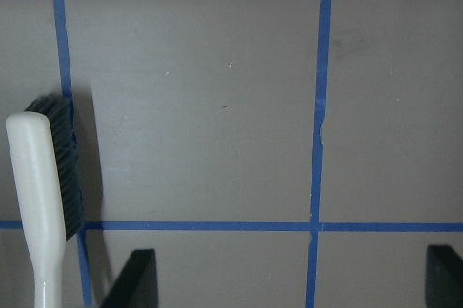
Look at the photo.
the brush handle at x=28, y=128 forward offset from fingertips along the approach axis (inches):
8.5
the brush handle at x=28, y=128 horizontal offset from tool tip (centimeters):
20.9 to the left
